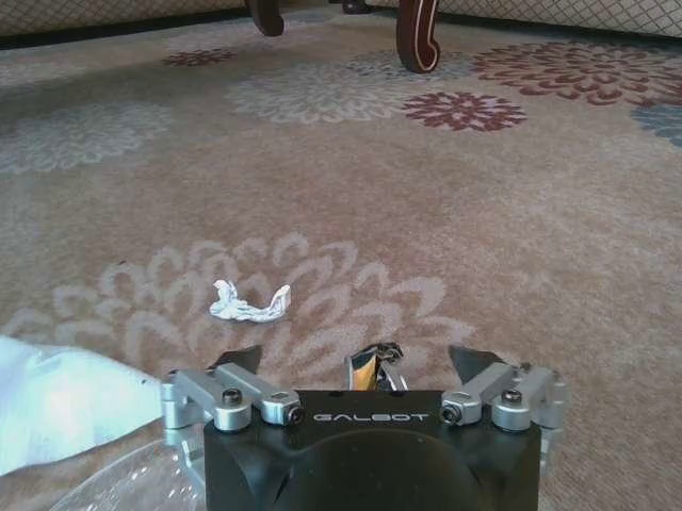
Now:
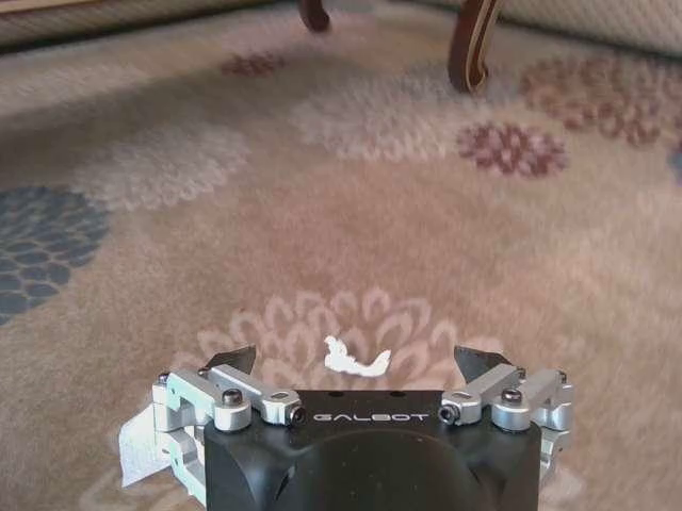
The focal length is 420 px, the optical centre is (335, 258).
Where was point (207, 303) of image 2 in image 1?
[78, 257]
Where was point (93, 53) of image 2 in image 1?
[30, 54]
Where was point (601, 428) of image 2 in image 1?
[575, 371]
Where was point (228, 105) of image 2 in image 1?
[162, 88]
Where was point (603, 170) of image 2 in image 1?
[563, 124]
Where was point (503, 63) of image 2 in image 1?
[457, 49]
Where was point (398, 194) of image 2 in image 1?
[333, 150]
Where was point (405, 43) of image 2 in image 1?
[358, 39]
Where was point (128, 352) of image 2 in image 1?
out of view
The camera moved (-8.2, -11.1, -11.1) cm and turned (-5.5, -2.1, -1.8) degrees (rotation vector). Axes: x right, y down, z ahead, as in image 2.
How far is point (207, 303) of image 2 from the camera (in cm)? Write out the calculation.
Same point in image 1: (78, 257)
Lens distortion: small
With the camera's turn undone = (78, 257) rotated by (5.5, 2.1, 1.8) degrees = (98, 209)
Disparity in x = 98 - 207 = -109 px
Pixels from centre = 98 - 335 = -237 px
Depth = (focal length × move right - pixels from centre × move ahead) / disparity = (420 × (-8.2) - (-237) × (-11.1)) / (-109) = (-3444 - 2630.7) / (-109) = -6074.7 / (-109) = 55.7 cm
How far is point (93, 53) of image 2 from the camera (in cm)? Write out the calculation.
Same point in image 1: (30, 54)
Lens distortion: small
With the camera's turn undone = (30, 54) rotated by (5.5, 2.1, 1.8) degrees = (45, -2)
Disparity in y = -2 - 53 = -55 px
Pixels from centre = -2 - 258 = -260 px
Depth = (focal length × move down - pixels from centre × move ahead) / disparity = (420 × (-11.1) - (-260) × (-11.1)) / (-55) = (-4662 - 2886) / (-55) = -7548 / (-55) = 137.2 cm
